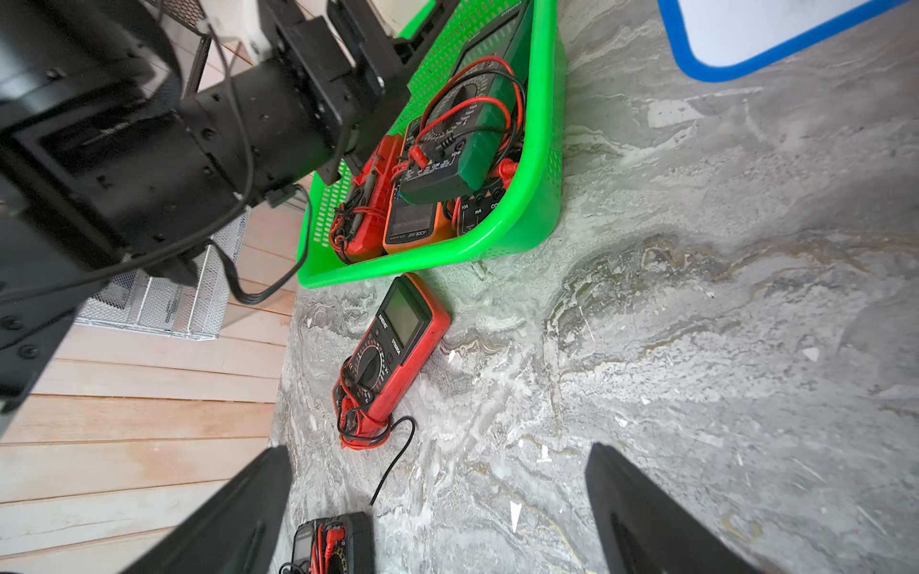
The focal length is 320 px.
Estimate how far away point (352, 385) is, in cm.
38.7
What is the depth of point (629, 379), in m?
0.21
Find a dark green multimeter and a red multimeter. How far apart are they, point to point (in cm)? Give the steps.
Dark green multimeter: at (454, 174), depth ≈ 22.0 cm
Red multimeter: at (409, 324), depth ≈ 34.0 cm
Offset across the image ≈ 11.8 cm
Depth offset = 34.0 − 22.0 = 12.0 cm
Total distance = √(offset across the image² + depth offset²) = √(11.8² + 12.0²) = 16.8 cm
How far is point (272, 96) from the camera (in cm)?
15.9
